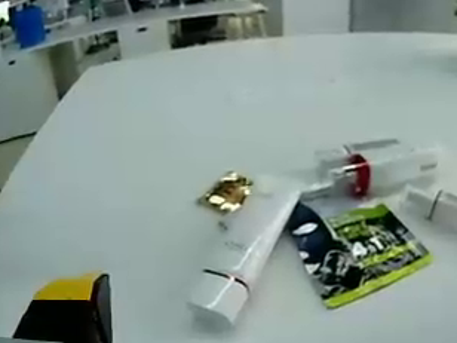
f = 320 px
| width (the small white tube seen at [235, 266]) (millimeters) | 45 |
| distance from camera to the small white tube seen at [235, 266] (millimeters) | 243 |
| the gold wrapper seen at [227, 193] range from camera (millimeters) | 369 |
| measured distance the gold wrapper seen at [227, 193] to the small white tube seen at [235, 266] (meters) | 0.135 |
